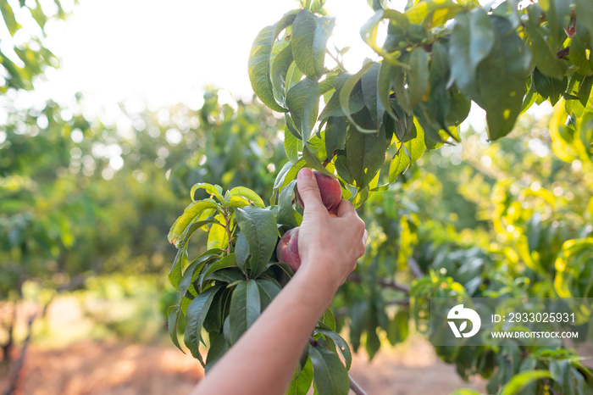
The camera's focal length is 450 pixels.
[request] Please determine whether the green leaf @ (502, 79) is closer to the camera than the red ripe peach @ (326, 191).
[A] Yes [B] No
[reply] [A]
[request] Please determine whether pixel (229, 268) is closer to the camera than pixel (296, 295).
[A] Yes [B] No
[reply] [B]
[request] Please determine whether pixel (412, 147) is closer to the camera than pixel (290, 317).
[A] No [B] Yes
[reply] [A]
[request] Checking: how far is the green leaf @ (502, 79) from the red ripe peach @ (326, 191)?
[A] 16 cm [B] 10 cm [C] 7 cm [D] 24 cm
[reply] [D]
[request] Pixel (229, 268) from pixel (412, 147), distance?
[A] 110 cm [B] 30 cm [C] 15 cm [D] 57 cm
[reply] [B]
